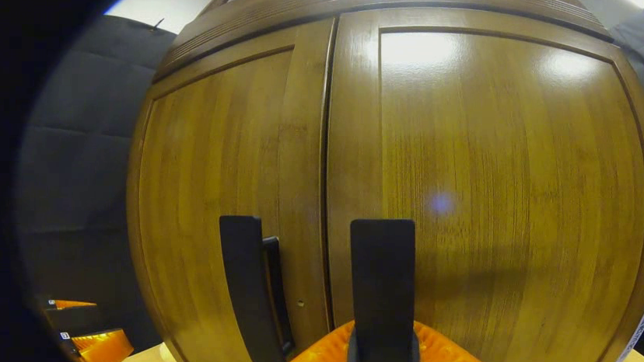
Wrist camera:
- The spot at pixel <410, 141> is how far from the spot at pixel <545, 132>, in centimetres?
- The distance separating the spot at pixel <545, 132> and the spot at pixel <410, 141> is roughly 10.3 centimetres.
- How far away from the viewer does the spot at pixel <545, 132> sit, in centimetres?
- Along the camera's viewing axis, the spot at pixel <545, 132> is 12.0 centimetres out.
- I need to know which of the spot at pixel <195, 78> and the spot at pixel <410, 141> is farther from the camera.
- Measured from the camera, the farther of the spot at pixel <195, 78> and the spot at pixel <410, 141> is the spot at pixel <195, 78>.
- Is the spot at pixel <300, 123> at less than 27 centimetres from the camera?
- yep
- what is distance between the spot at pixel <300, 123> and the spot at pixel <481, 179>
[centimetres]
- The 3D distance between the spot at pixel <300, 123> and the spot at pixel <481, 179> comes to 13.2 centimetres.
